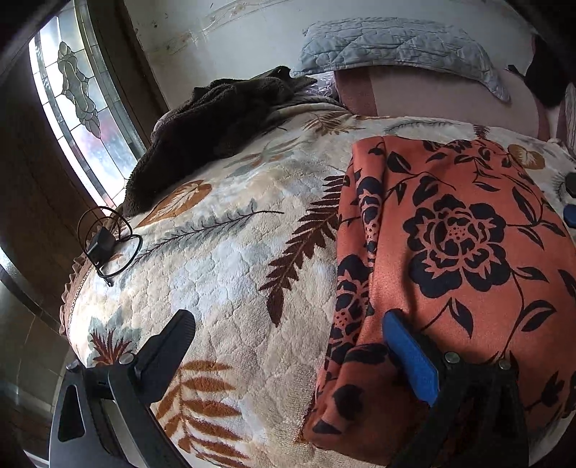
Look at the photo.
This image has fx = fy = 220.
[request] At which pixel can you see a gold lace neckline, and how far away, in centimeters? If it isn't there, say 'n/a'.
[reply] n/a
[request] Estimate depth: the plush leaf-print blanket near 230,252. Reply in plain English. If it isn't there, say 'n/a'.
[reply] Its depth is about 22.2 cm.
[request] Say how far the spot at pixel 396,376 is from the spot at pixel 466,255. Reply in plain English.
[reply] Best guess: 7.6 cm.
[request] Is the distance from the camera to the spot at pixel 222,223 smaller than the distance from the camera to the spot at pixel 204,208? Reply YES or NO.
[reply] YES
